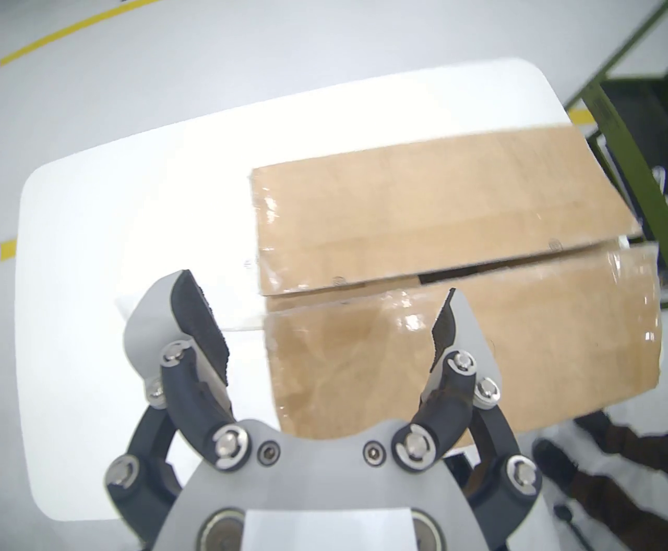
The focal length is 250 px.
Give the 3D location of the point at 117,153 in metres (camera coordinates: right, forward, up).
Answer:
(-0.365, 0.413, 0.218)

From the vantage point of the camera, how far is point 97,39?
125.1cm

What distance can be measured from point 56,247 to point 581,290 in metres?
0.689

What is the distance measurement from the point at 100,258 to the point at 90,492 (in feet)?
1.125

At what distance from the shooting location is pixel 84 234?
0.387 meters

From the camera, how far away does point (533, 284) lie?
0.191 metres

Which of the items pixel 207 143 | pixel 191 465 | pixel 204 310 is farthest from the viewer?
pixel 207 143

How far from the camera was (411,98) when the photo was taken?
415 millimetres

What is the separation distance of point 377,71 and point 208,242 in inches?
51.72

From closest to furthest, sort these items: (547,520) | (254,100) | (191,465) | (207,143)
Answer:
(191,465) < (207,143) < (547,520) < (254,100)

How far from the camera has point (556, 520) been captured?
789 millimetres

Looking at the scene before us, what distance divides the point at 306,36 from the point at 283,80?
1.032 feet

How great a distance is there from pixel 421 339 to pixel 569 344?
123 mm

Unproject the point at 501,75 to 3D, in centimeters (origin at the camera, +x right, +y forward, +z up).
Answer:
(32.4, 42.1, 36.9)

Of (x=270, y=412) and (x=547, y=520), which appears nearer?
(x=270, y=412)

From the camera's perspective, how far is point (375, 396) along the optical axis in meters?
0.176

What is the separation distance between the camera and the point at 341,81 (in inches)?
45.64

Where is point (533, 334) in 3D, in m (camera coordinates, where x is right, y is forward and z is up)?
(0.162, 0.185, -0.044)

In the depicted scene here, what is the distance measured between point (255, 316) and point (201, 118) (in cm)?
36.2

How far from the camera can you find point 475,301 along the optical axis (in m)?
0.186

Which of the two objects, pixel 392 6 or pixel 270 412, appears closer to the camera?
pixel 270 412

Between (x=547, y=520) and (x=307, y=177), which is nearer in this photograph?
(x=307, y=177)

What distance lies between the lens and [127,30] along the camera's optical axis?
125.4 centimetres
